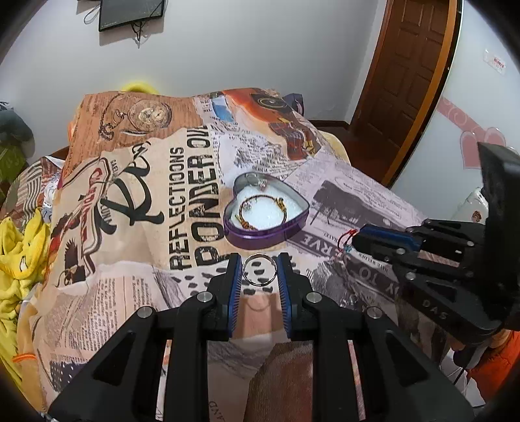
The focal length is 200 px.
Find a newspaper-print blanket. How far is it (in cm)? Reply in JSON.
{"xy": [152, 167], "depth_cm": 26.9}
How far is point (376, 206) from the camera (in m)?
0.287
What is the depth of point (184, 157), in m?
0.299
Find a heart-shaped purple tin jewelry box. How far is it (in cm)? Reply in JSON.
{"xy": [244, 239], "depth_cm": 21.3}
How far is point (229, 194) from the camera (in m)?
0.266
